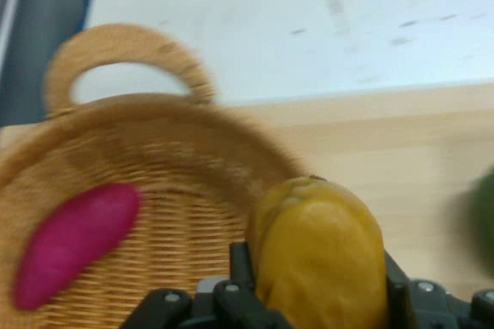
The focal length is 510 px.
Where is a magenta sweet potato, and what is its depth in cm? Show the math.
Location: (90, 223)
Opposite edges: (14, 286), (134, 188)
Size in the image = √((134 − 14)² + (286 − 188)²) = 155 px
Real size ≈ 10.4 cm
Depth = focal length × real size / size in the image = 510 × 10.4 / 155 = 34.2 cm
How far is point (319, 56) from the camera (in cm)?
41.7
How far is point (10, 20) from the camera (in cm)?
59.9
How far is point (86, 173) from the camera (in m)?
0.377
